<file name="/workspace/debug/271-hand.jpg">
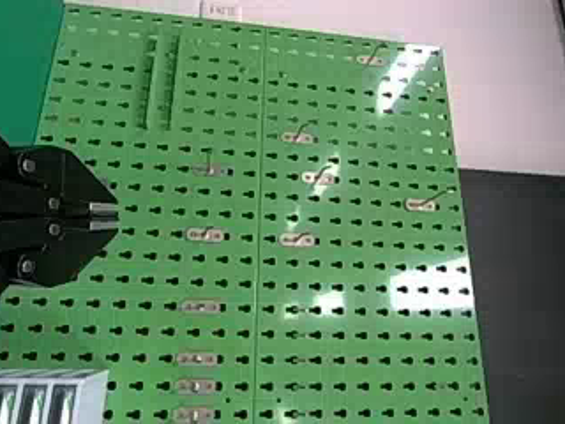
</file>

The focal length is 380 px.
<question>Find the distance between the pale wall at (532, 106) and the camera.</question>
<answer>1201 mm.</answer>
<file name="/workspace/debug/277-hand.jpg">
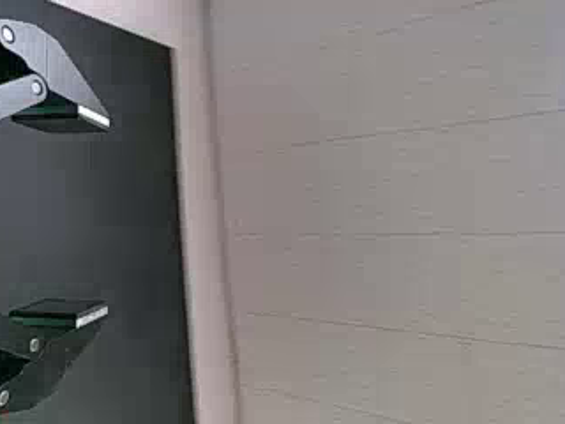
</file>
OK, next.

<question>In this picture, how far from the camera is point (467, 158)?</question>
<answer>1026 mm.</answer>
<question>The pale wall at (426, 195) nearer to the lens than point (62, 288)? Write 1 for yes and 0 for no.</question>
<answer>0</answer>
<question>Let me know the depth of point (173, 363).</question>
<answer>1127 mm.</answer>
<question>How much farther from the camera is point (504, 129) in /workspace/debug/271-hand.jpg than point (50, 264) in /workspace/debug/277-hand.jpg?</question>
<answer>347 mm.</answer>
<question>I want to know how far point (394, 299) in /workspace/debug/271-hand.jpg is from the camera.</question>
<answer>837 mm.</answer>
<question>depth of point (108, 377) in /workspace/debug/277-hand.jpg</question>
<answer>929 mm.</answer>
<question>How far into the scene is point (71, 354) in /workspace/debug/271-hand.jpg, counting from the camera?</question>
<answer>698 mm.</answer>
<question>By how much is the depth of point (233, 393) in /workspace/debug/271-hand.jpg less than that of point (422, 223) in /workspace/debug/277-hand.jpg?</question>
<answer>364 mm.</answer>
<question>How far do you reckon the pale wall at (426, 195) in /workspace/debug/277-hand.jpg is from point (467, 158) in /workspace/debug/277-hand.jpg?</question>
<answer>141 mm.</answer>
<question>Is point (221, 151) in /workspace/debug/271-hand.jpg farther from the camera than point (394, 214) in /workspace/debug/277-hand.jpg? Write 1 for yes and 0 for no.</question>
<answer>0</answer>
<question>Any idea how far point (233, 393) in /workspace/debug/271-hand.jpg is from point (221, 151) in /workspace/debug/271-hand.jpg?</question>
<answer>511 mm.</answer>
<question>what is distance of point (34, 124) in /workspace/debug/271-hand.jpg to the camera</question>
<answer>803 mm.</answer>
